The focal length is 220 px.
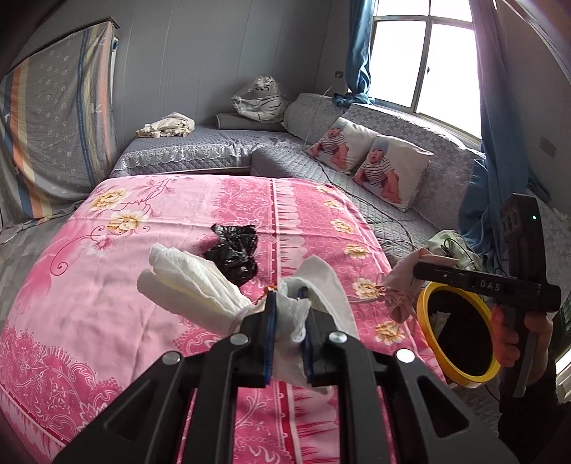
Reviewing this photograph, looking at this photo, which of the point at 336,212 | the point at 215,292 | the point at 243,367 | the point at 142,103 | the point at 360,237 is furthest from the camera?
the point at 142,103

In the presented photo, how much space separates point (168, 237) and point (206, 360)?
0.337 metres

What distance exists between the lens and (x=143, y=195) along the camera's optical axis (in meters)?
0.441

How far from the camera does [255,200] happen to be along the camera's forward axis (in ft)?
1.594

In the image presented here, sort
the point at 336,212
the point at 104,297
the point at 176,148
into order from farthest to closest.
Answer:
the point at 176,148, the point at 336,212, the point at 104,297

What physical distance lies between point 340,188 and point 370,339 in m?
0.872

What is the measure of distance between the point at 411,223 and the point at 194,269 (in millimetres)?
1009

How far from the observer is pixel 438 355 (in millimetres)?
262

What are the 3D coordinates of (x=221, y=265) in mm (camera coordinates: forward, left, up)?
(288, 86, -30)

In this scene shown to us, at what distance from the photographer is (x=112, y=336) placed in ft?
0.622

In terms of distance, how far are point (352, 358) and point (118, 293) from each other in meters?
0.317

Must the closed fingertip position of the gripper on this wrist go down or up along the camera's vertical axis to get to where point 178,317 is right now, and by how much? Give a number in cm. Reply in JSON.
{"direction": "down", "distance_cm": 5.8}

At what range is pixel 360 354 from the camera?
69 millimetres

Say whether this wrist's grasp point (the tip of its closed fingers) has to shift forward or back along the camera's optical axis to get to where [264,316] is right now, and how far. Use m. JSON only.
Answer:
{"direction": "back", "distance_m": 0.036}

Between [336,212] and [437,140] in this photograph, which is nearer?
[336,212]

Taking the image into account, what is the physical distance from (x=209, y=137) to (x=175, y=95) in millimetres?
849

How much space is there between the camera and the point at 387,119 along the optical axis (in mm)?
1218

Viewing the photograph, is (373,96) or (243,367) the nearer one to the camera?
(243,367)

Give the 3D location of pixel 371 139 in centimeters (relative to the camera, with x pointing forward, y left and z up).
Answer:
(119.9, -54.0, 65.3)

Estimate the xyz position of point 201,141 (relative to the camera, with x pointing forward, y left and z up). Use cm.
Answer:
(136.9, 60.2, 72.9)

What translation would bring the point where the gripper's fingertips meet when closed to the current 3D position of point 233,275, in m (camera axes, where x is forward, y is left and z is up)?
(0.150, 0.069, -0.008)

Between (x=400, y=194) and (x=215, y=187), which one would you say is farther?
(x=400, y=194)

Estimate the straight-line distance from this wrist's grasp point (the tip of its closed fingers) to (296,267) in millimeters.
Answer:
218

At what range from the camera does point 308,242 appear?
1.286ft

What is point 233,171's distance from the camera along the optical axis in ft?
4.683

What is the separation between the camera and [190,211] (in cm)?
42.0

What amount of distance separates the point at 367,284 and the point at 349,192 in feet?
2.562
